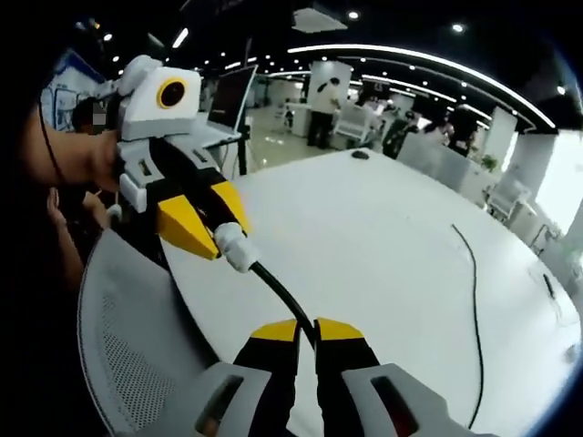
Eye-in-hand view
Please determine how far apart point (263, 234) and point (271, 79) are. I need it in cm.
~611.1 centimeters

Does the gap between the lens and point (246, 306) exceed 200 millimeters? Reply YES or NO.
YES

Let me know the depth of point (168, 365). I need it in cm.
~15.7 centimeters

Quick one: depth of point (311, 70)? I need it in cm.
~430.8 centimeters

